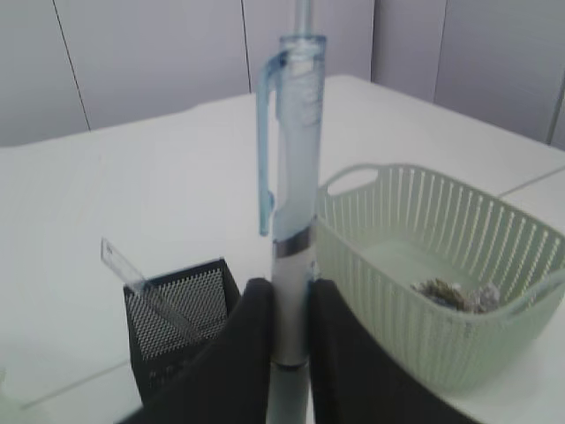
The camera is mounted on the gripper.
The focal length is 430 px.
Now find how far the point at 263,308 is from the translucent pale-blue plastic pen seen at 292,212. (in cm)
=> About 2.3 cm.
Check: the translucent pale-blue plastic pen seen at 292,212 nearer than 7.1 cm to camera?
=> Nope.
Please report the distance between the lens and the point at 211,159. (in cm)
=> About 72.3 cm.
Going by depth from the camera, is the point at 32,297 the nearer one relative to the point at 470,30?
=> Yep.
